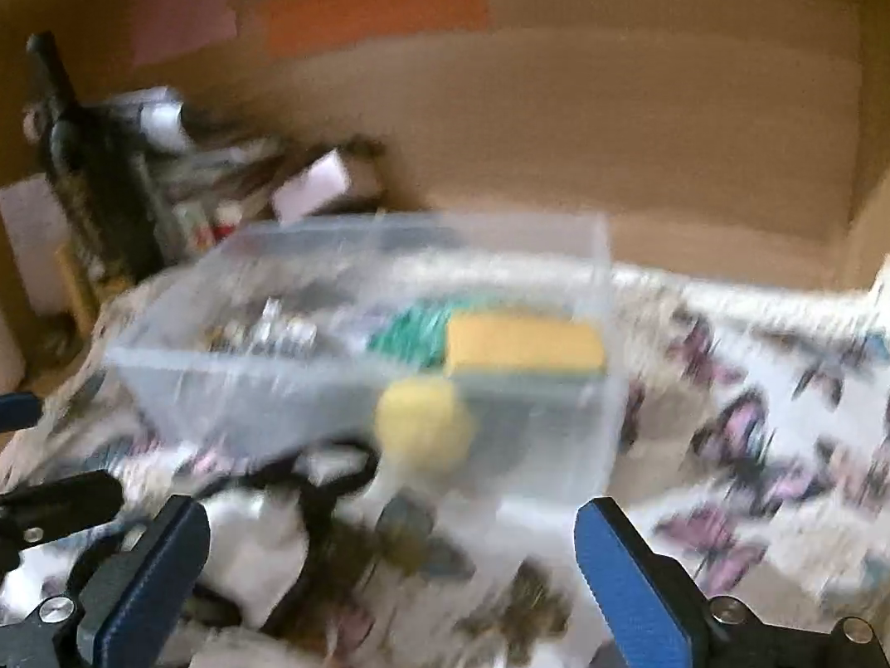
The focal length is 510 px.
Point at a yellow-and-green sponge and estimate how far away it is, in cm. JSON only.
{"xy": [520, 353], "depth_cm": 19.9}
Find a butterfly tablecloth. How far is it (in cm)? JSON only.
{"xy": [819, 452], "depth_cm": 18.8}
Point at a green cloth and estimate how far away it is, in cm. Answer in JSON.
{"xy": [412, 336], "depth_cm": 28.2}
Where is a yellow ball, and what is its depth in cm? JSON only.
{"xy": [425, 419], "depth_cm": 20.4}
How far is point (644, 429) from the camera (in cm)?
24.1
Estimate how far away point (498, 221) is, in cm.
29.8
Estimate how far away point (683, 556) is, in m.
0.181
